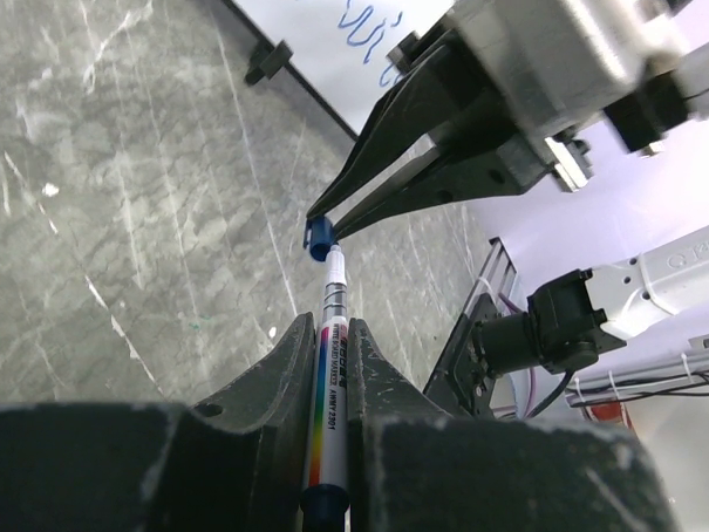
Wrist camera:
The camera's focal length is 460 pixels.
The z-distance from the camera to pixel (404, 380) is 9.4 centimetres.
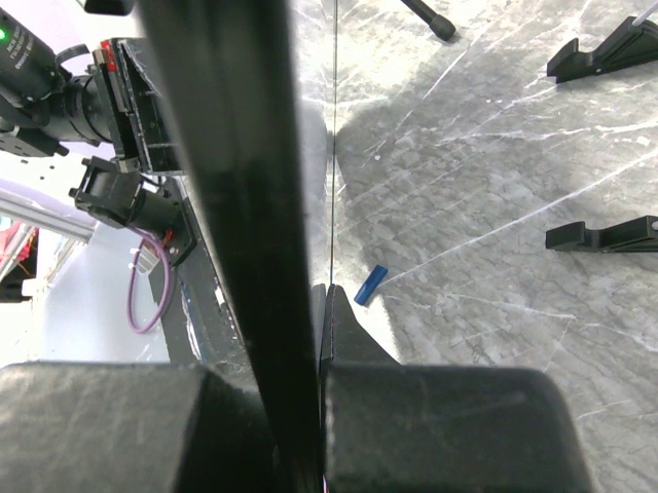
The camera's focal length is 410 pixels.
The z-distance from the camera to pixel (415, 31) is 46.5 centimetres.
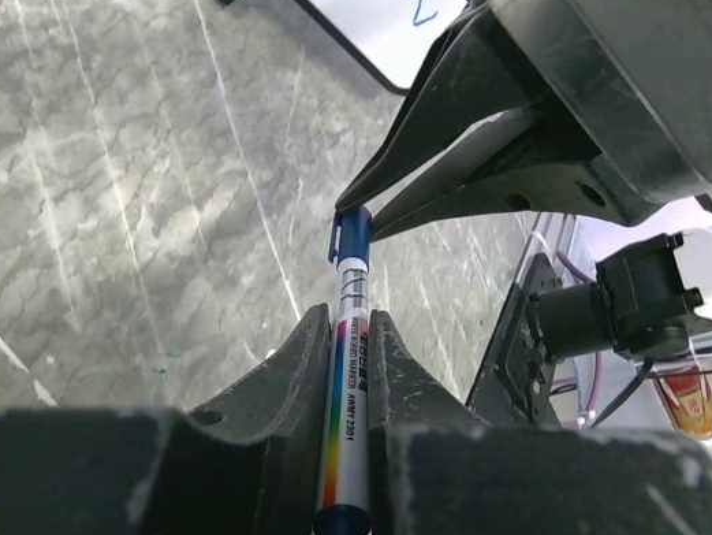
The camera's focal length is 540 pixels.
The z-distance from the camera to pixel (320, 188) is 32.2 centimetres.
